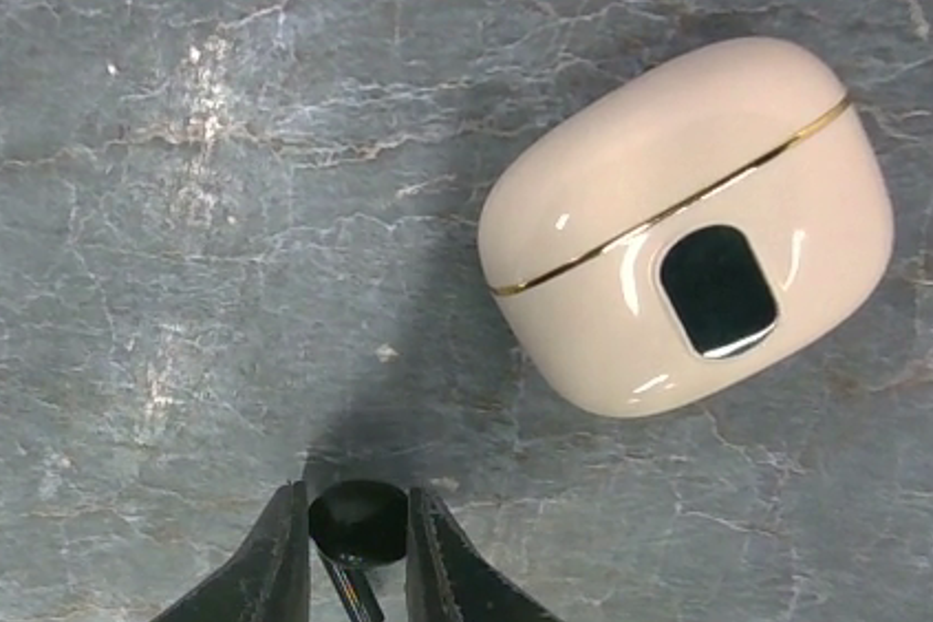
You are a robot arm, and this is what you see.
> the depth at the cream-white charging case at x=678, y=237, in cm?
11.2 cm.
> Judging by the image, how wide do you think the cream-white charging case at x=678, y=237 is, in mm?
51 mm.
